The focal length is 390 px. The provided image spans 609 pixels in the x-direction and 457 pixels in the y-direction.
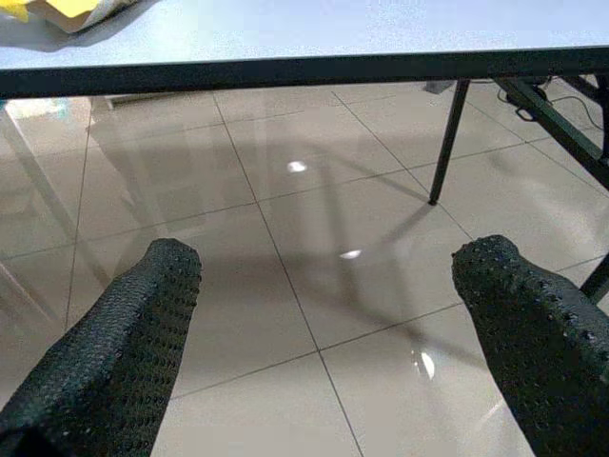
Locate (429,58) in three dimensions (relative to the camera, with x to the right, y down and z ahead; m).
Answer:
(0.092, -0.122, 0.284)

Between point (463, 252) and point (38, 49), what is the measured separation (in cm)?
33.9

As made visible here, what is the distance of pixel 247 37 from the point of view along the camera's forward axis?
0.305 meters

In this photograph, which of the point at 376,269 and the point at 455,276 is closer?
the point at 455,276

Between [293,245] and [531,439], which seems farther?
[293,245]

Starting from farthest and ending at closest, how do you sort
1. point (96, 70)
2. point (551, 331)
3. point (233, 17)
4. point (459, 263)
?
1. point (233, 17)
2. point (96, 70)
3. point (459, 263)
4. point (551, 331)

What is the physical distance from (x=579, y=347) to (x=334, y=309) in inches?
34.84

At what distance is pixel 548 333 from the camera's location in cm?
6.8

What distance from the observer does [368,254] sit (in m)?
1.041

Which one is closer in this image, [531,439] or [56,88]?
[531,439]

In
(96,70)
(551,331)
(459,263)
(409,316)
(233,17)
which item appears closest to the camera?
(551,331)

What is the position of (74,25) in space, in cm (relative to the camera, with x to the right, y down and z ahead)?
(-17.1, -14.8, 28.7)

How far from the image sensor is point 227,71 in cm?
27.8

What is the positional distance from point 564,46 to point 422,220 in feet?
2.828

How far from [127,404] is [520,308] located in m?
0.073

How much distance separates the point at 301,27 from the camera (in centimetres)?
32.0

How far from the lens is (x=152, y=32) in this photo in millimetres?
314

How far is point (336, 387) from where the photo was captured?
2.645ft

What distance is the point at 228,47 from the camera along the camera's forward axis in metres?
0.291

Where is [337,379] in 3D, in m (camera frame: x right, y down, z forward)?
(0.069, 0.328, 0.817)

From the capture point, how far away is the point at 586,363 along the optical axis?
0.198 feet

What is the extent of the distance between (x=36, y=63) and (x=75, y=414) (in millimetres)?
305

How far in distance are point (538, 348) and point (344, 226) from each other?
1049 millimetres
